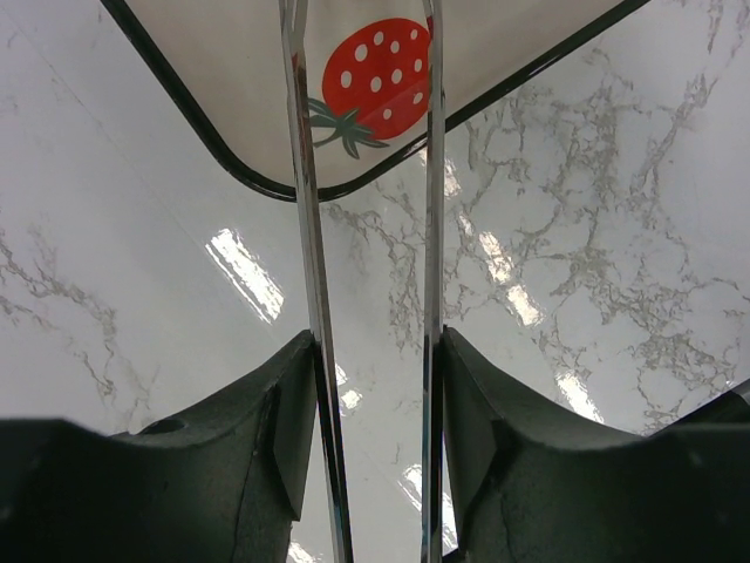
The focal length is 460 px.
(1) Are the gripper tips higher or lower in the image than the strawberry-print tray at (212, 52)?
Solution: Lower.
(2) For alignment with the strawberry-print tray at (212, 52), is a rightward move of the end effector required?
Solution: Nope.
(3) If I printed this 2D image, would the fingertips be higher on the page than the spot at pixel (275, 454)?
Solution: Yep.
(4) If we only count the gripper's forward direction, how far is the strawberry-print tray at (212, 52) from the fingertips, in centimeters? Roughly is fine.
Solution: 11 centimeters.
